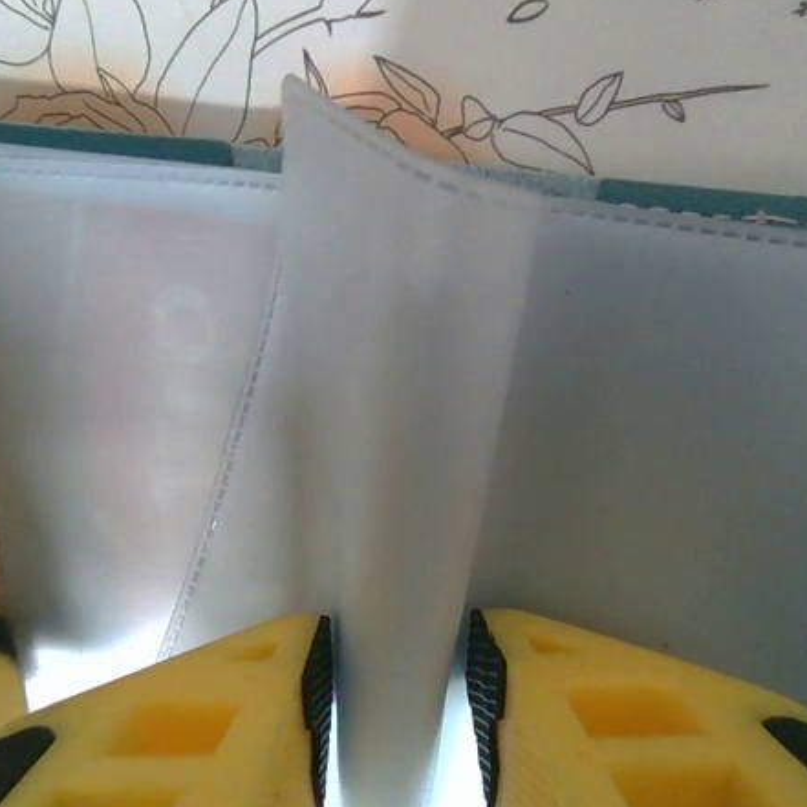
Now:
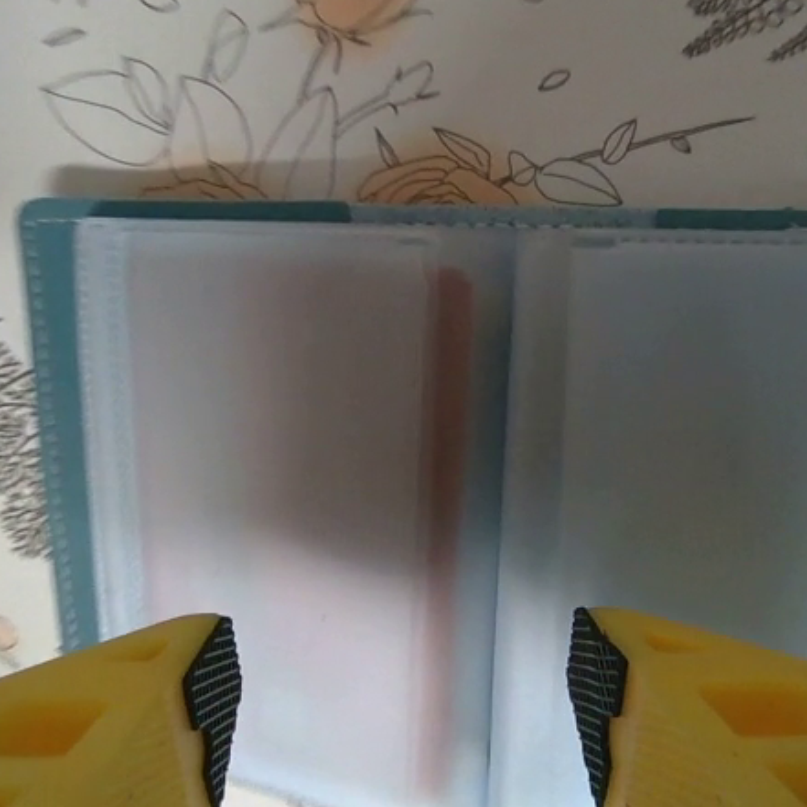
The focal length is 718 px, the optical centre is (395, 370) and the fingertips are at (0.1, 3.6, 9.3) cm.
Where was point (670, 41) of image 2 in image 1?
out of view
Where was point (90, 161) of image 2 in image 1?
out of view
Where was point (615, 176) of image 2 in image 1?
[589, 141]
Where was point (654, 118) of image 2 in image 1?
[645, 72]
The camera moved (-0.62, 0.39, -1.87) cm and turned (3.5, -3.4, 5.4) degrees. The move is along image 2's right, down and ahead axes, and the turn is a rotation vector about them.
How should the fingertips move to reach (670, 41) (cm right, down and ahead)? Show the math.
In image 1: out of view, so can't triangulate
Estimated depth: about 9.2 cm
Right of the camera = (x - centre x) * depth / focal length = (670 - 395) * 9.2 / 718 = 3.5 cm
Down from the camera = (y - centre y) * depth / focal length = (41 - 370) * 9.2 / 718 = -4.2 cm
Offset = (right, down, depth) - fingertips = (3.5, -4.2, 9.2) - (0.1, 3.6, 9.3) = (3.4, -7.8, -0.1) cm
Between the fingers? no
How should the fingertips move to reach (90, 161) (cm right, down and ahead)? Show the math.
In image 1: out of view, so can't triangulate
Estimated depth: about 12.2 cm
Right of the camera = (x - centre x) * depth / focal length = (90 - 395) * 12.2 / 718 = -5.2 cm
Down from the camera = (y - centre y) * depth / focal length = (161 - 370) * 12.2 / 718 = -3.6 cm
Offset = (right, down, depth) - fingertips = (-5.2, -3.6, 12.2) - (0.1, 3.6, 9.3) = (-5.3, -7.2, 2.9) cm
Between the fingers? no
